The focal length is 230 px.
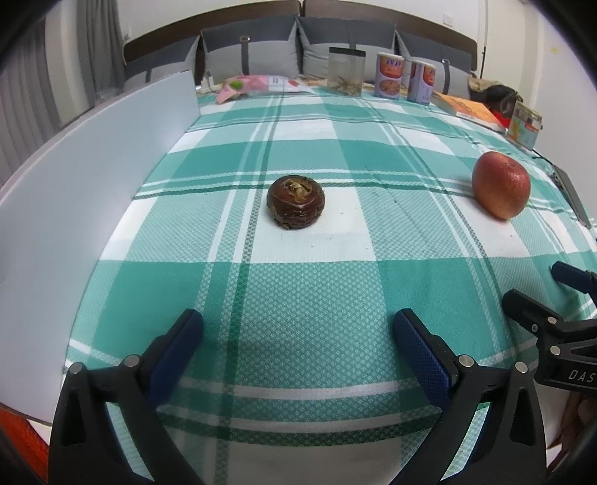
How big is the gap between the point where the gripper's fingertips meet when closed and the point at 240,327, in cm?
3.5

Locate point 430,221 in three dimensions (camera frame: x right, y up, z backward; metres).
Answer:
(0.104, 0.019, -0.155)

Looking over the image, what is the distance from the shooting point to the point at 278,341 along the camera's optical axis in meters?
0.10

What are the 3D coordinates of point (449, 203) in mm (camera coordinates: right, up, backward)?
(138, 38, -170)

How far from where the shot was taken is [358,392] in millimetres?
86

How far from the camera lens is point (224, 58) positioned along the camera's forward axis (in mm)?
908

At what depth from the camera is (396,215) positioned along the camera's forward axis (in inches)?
6.30

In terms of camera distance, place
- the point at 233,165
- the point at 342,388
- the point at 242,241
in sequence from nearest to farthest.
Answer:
the point at 342,388, the point at 242,241, the point at 233,165

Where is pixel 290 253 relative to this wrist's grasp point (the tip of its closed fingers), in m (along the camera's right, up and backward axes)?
(-0.003, 0.031, -0.010)

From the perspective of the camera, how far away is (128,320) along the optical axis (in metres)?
0.11

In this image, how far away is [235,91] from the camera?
1.324 feet

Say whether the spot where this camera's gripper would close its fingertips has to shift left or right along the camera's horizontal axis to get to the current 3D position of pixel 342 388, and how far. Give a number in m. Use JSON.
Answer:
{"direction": "right", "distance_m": 0.021}

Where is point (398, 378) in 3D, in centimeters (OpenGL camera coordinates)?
(4.8, -6.2, -8.7)

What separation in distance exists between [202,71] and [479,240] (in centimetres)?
151.6

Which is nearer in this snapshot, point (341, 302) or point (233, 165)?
point (341, 302)

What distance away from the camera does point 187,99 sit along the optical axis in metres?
0.29

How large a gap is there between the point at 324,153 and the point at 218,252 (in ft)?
0.50

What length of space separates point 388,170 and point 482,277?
13.2 cm

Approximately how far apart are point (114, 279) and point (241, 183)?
132mm

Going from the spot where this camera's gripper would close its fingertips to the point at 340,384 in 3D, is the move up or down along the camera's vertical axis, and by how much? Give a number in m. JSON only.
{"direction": "down", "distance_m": 0.027}

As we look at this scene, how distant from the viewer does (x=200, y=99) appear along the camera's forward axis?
1.566 ft

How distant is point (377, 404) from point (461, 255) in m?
0.12

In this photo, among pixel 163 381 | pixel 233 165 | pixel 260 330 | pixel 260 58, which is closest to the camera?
pixel 163 381

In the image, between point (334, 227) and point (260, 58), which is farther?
point (260, 58)

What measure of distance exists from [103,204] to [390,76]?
22.43 inches

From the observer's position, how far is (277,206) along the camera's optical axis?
0.481 feet

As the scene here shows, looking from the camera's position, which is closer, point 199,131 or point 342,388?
point 342,388
